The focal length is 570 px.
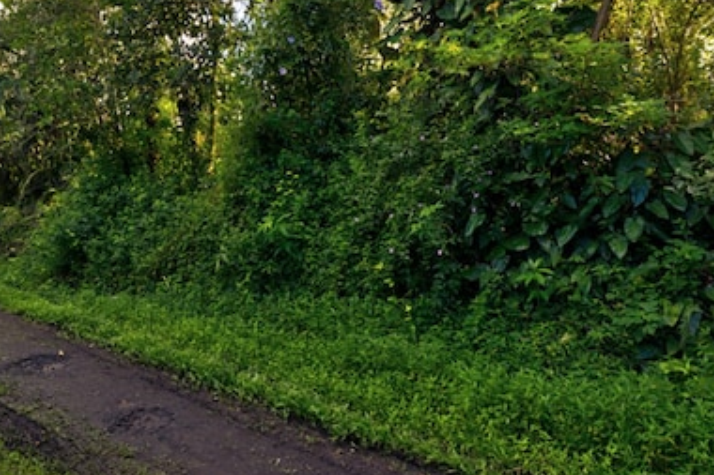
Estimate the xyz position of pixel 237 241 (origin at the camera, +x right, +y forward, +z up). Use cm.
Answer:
(-134, 620, -3)

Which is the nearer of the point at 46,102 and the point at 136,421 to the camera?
the point at 136,421

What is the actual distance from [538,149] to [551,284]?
41.1 inches

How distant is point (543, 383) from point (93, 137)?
8686mm

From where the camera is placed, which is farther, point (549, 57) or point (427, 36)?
point (427, 36)

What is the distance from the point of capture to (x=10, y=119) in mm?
12307

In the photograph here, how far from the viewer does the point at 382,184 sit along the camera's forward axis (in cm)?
545

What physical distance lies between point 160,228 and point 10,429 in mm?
4471

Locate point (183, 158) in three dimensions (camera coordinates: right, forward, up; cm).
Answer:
(-283, 881, 128)

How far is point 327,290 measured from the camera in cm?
552

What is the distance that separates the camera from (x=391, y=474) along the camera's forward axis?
9.47 feet

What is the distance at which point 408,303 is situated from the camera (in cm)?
494

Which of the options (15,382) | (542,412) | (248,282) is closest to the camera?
(542,412)

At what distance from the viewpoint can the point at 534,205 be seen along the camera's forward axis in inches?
180

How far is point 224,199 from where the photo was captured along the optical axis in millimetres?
6978

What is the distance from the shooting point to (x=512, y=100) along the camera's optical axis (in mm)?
4716

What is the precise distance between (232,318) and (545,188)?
9.98ft

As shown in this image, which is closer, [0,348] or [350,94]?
[0,348]

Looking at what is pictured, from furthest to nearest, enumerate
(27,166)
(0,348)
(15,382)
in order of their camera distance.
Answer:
(27,166) > (0,348) > (15,382)

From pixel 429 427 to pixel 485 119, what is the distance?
263 centimetres

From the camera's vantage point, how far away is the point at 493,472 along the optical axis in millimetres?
2837

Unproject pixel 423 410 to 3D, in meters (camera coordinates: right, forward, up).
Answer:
(0.36, 3.44, -0.97)

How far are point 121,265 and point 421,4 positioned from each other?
510 cm
